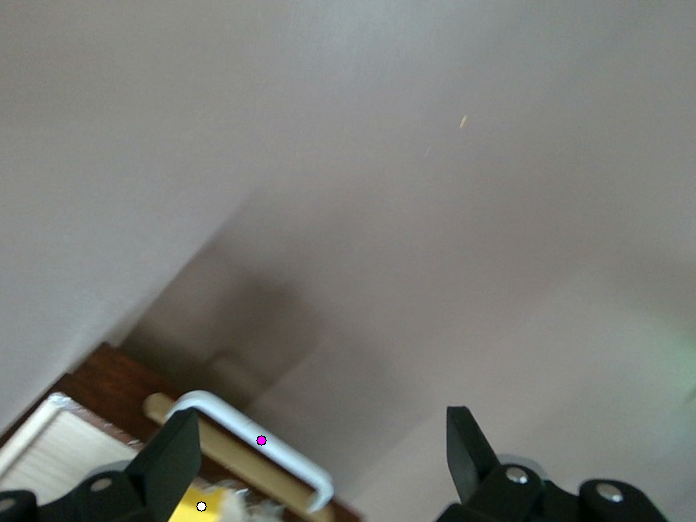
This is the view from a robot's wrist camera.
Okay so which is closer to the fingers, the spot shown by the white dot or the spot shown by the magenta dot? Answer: The spot shown by the magenta dot
